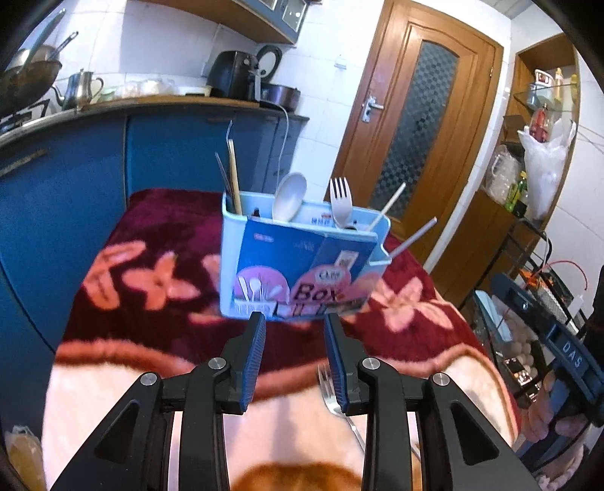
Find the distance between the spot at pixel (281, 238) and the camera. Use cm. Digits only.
18.7
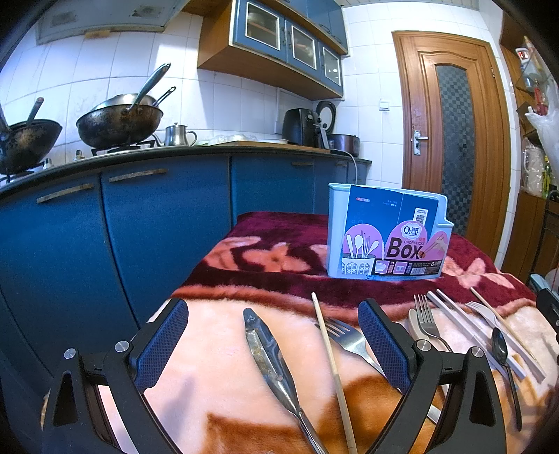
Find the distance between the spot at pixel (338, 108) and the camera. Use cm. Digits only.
147.9
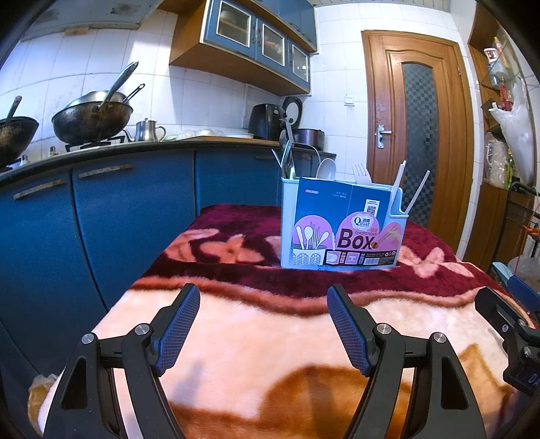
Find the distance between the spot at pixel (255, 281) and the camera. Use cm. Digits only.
24.0
